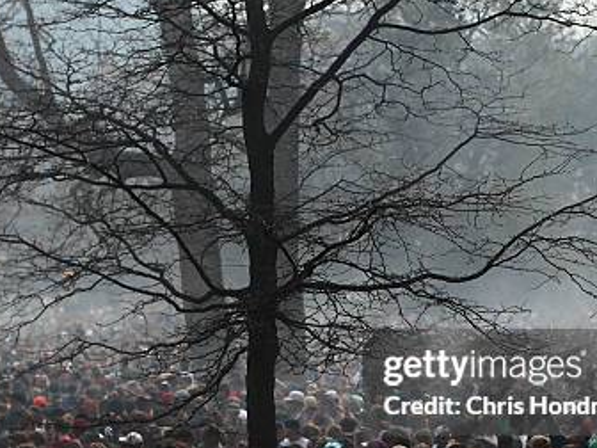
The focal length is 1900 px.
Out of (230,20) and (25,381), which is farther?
(25,381)

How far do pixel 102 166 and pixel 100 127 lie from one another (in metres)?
0.97

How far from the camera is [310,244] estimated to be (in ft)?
45.9

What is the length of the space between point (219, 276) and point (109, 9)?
955 centimetres

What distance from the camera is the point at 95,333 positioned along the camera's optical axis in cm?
5822

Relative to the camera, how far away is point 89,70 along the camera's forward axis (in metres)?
16.2

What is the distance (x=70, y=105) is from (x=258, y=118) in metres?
1.59

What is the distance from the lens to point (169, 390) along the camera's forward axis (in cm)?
3248

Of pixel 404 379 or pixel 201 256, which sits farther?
pixel 404 379

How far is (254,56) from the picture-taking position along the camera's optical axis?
44.6 feet

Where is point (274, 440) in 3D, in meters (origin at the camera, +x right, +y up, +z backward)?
(-0.18, -1.63, -14.26)

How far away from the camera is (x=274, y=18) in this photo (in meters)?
15.9

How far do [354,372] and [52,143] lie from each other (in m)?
22.6

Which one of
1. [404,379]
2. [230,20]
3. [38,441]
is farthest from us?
[404,379]

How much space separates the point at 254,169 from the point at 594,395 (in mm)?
17895

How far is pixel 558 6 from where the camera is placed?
16539 millimetres

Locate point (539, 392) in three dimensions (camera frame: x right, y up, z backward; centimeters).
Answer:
(379, -265, -2991)

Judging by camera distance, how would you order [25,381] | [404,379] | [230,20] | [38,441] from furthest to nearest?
[25,381] → [404,379] → [38,441] → [230,20]

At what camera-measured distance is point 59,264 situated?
1387 centimetres

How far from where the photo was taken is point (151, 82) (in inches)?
591

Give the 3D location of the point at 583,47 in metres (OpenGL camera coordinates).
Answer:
(11.12, 6.89, -74.37)

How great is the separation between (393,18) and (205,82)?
34407mm
